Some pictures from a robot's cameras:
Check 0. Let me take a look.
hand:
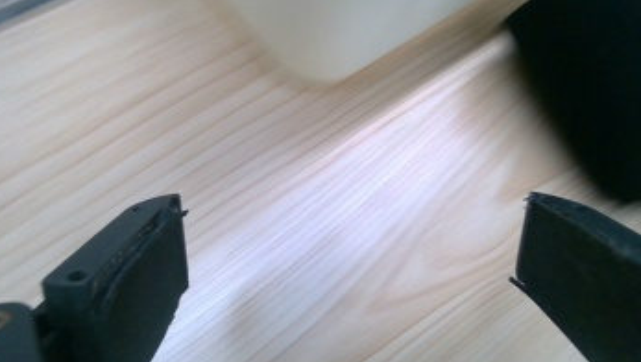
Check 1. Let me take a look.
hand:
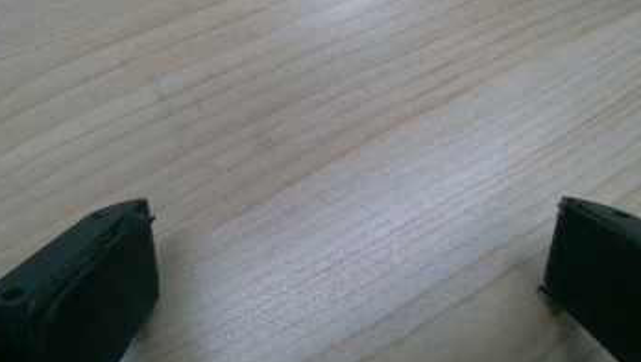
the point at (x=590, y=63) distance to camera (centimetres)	13.0
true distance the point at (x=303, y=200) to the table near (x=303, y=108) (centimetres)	3.0
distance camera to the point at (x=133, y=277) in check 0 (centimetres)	7.2
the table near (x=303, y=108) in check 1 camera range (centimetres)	12.1
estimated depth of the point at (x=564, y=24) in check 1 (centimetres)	13.8
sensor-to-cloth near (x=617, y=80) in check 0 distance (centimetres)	16.1
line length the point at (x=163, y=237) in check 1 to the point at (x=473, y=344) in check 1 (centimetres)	7.9
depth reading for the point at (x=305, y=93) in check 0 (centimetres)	18.4
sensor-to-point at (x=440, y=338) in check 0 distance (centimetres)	14.3
